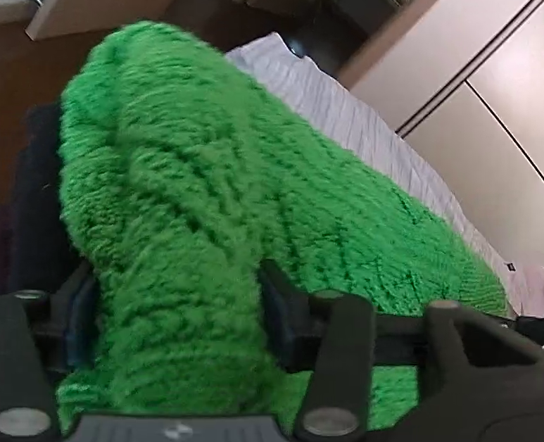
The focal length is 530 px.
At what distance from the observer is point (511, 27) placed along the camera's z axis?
1.70 metres

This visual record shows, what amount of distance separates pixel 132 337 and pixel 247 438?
0.05 meters

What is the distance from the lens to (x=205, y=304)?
0.11 meters

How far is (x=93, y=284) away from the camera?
112mm

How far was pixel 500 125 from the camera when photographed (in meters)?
1.86

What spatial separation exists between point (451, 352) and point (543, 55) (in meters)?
2.00

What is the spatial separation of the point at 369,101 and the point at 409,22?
0.34m

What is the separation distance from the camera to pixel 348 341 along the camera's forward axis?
0.09 metres

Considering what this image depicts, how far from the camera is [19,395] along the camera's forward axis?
0.215 ft

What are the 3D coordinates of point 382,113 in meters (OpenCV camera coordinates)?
(0.430, -0.398, 1.956)

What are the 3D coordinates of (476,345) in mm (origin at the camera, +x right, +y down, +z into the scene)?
(39, 24, 92)

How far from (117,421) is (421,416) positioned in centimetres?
4.0

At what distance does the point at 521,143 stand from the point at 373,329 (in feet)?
6.68

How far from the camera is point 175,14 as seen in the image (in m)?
2.19

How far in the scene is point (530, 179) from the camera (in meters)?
1.91

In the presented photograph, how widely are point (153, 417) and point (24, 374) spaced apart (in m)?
0.02

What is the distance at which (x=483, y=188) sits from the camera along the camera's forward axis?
6.482ft

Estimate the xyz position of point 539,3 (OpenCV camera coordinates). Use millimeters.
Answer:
(1016, -737, 1628)
